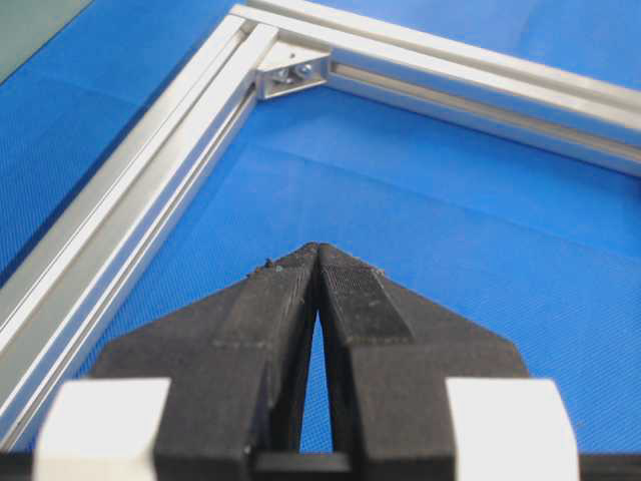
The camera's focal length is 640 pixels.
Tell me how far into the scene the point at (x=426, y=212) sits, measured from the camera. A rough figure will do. 30 cm
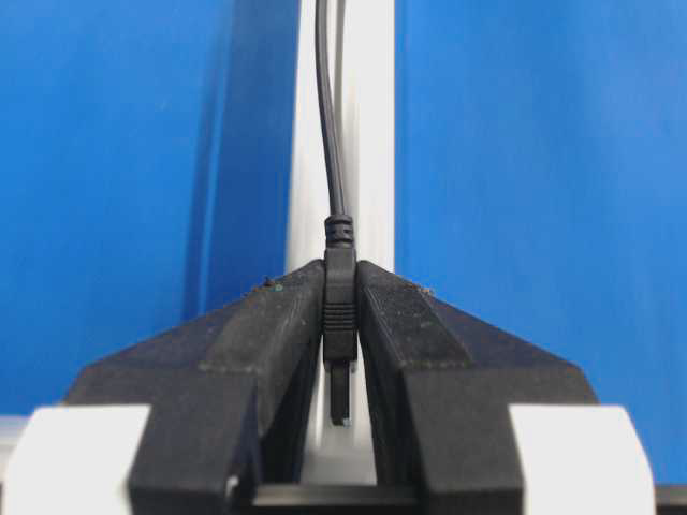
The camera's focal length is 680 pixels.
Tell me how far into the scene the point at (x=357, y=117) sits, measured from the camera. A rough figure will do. 21 cm
